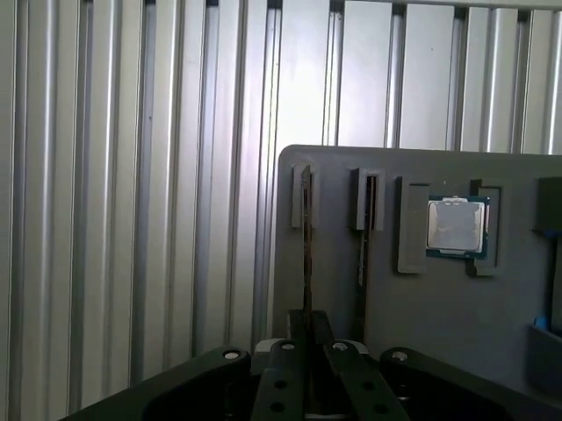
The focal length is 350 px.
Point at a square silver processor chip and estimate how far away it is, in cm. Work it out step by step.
Location: (457, 228)
Edges: (456, 256), (458, 197)
Span in pixels = √((458 − 456)² + (256 − 197)²) = 59 px
Real span ≈ 3.5 cm
Distance from the camera = focal length × real span / span in pixels = 350 × 3.5 / 59 = 20.8 cm
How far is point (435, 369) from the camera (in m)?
0.099
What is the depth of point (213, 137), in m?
0.218
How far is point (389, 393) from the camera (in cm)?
8.5
